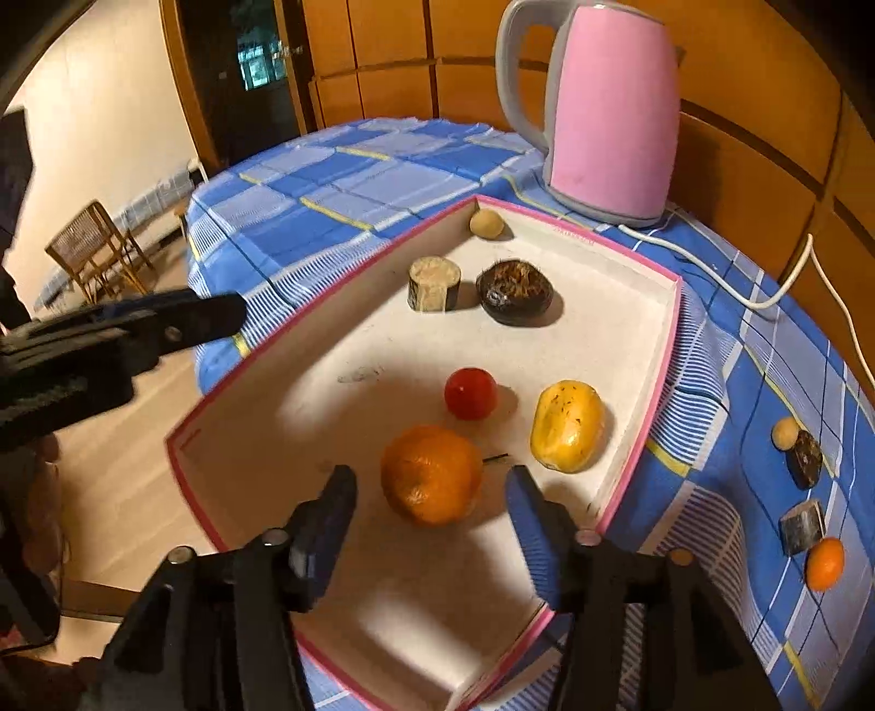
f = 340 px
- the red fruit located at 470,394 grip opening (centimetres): 2.5
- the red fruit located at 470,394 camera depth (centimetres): 15.6
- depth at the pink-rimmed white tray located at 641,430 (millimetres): 133
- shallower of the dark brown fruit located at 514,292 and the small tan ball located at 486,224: dark brown fruit
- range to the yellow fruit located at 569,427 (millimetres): 138
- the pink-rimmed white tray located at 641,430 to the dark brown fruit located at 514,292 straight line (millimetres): 107
